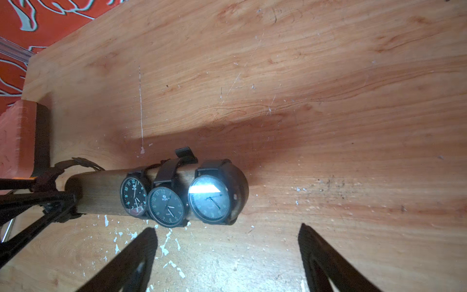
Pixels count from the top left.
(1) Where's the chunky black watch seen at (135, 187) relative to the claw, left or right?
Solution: left
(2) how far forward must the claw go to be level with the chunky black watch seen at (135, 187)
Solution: 0.068 meters
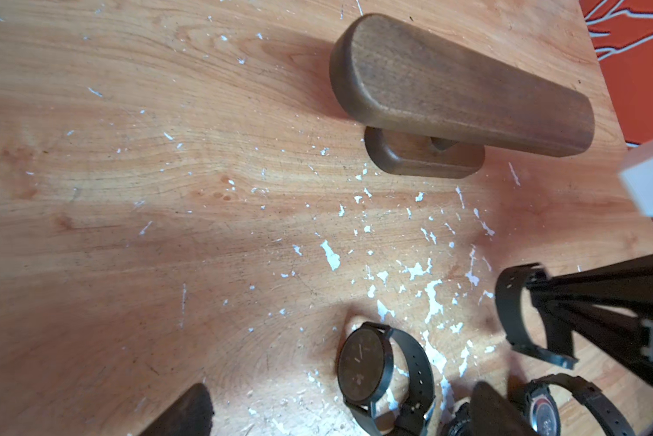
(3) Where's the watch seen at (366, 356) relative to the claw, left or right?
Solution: right
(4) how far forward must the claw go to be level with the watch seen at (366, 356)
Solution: 0.058 meters
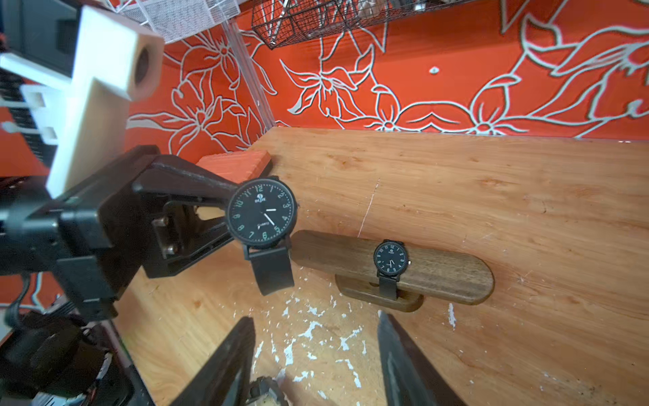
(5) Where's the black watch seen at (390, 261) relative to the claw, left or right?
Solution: right
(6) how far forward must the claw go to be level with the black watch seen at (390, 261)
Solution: 0.118 meters
